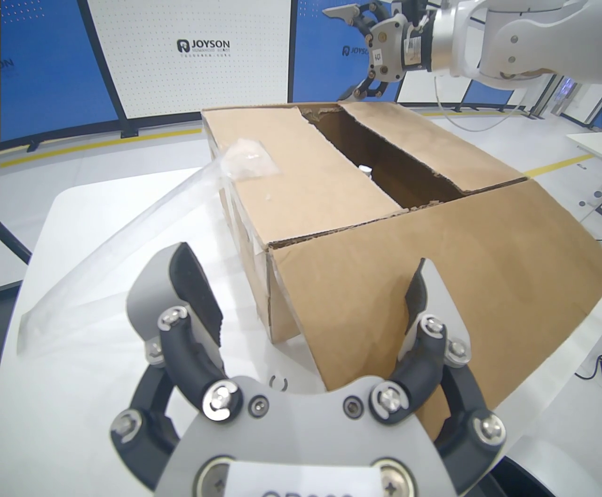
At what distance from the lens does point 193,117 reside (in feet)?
6.49

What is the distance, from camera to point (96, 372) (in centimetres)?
21.3

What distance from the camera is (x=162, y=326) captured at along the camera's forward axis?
7.7 centimetres

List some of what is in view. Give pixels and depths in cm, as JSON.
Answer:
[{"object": "box", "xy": [376, 227], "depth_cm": 14.0}]

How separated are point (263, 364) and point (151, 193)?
363mm

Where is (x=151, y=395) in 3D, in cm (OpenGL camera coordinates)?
(-5.1, -4.8, -7.0)

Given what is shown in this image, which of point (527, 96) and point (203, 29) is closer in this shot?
point (203, 29)

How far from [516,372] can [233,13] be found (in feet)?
8.17

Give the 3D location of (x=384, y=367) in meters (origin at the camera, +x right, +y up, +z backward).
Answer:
(0.036, -0.056, -0.104)

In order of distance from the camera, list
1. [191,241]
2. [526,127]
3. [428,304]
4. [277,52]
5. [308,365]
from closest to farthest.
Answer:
1. [428,304]
2. [308,365]
3. [191,241]
4. [277,52]
5. [526,127]

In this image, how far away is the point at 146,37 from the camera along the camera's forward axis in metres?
1.48

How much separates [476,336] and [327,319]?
8.6 cm

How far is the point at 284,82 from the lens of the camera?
6.966 ft

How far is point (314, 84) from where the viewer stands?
2.26 meters

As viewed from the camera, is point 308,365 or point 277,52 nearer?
point 308,365

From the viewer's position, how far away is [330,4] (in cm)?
181.4

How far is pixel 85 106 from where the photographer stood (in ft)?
5.16

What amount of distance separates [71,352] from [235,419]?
11.51 inches
